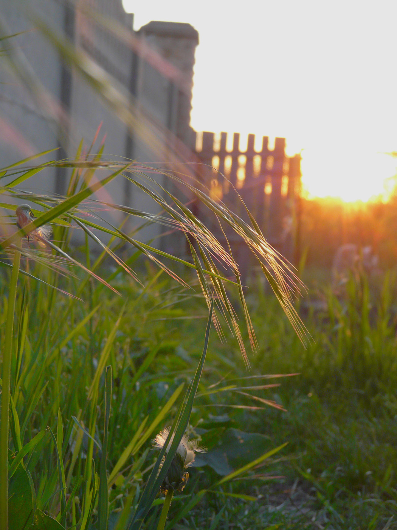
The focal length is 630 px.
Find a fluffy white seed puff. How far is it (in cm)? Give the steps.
Location: (182, 448)
Edge pixels: (156, 436), (206, 452)
Span in pixels = sqrt((206 - 156)**2 + (452 - 436)**2) = 52 px
Actual span ~ 2.8 cm
Distance = focal length * actual span / span in pixels = 630 * 2.8 / 52 = 33.9 cm
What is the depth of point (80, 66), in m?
0.212
